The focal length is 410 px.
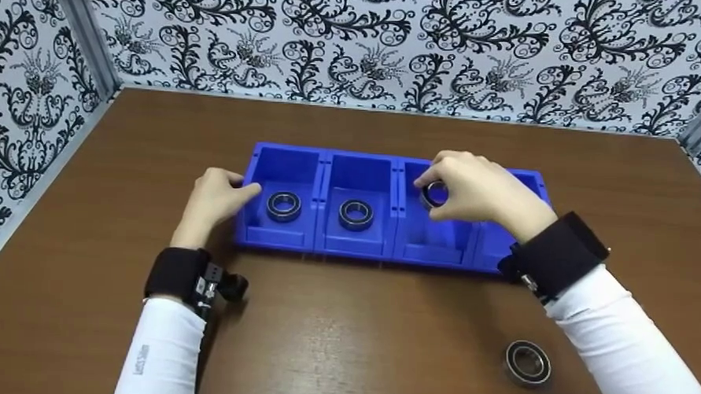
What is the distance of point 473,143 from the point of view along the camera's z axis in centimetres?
82.9

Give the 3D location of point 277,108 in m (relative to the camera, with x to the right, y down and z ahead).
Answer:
(-0.155, -0.185, 0.864)

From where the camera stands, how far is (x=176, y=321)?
1.324 feet

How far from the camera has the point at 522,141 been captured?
85.4 cm

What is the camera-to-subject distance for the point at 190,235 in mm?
452

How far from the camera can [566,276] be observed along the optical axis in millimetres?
374

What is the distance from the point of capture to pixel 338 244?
55.7 centimetres

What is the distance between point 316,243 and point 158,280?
0.202m

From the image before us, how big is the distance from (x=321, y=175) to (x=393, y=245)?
0.141m

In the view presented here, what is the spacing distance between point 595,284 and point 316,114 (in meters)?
0.628

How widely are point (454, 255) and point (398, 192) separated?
0.114 metres

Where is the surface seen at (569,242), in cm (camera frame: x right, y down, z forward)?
(19.5, 4.0, 37.2)

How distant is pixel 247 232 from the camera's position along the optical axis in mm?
552

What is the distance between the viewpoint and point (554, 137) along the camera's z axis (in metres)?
0.870

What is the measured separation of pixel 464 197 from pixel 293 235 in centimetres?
23.6

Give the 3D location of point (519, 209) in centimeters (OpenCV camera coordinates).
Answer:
(16.0, 1.1, 39.5)

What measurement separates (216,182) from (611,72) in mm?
729

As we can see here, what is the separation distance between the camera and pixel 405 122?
33.54 inches
